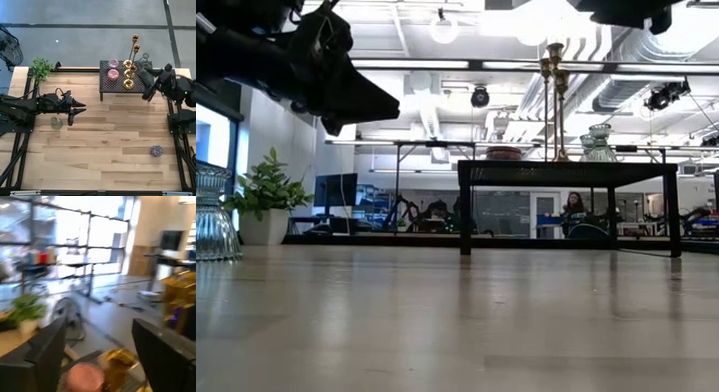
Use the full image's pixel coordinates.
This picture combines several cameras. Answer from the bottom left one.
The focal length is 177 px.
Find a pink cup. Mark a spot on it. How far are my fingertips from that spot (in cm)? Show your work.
Where the fingertips would meet: pixel (102, 324), depth ≈ 10.9 cm
Pink cup: pixel (83, 379), depth ≈ 30.4 cm
Forward = object depth − fingertip depth = 30.4 − 10.9 = 19.5 cm
Right of the fingertips ≈ -1.5 cm
Down from the fingertips ≈ 12.8 cm
Total distance = √(forward² + right² + down²) = √(19.5² + (-1.5)² + 12.8²) = 23.4 cm
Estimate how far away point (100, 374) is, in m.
0.32
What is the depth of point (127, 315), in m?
3.08
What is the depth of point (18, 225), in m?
3.46
